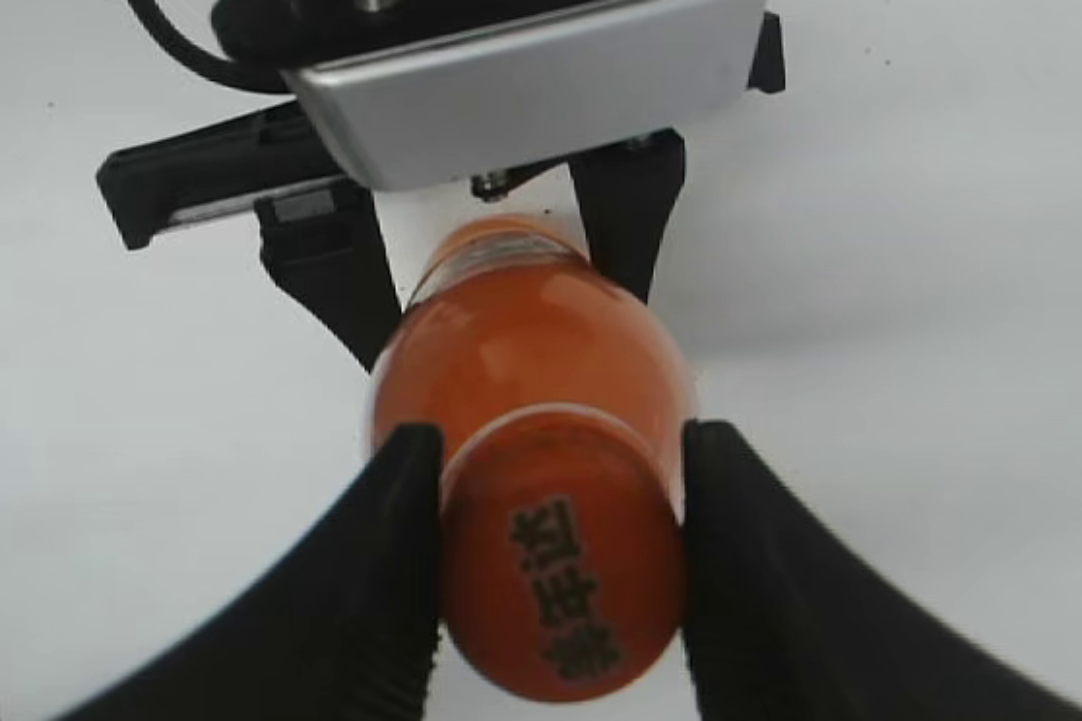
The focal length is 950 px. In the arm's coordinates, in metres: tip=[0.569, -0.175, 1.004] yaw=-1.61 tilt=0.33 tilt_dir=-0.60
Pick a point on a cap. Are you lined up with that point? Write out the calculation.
Cap: at (561, 551)
Going straight down, the gripper lands at: (565, 500)
Gap right in the image ≈ -0.003 m
Gap up in the image ≈ 0.000 m
Image right, in the arm's axes = (cos(yaw), sin(yaw)) = (cos(-1.61), sin(-1.61)) = (-0.039, -0.999)
Image up, in the arm's axes = (-sin(yaw), cos(yaw)) = (0.999, -0.039)
Move = gap right × image right + gap up × image up = -0.003 × (-0.039, -0.999) + 0.000 × (0.999, -0.039) = (0.000, 0.003) m
New position = tip + move = (0.569, -0.175) + (0.000, 0.003) = (0.569, -0.172) m
Distance to move = √(0.000² + 0.003²) = 0.003 m
Lined up (within 0.02 m)? 0.003 < 0.02, so yes
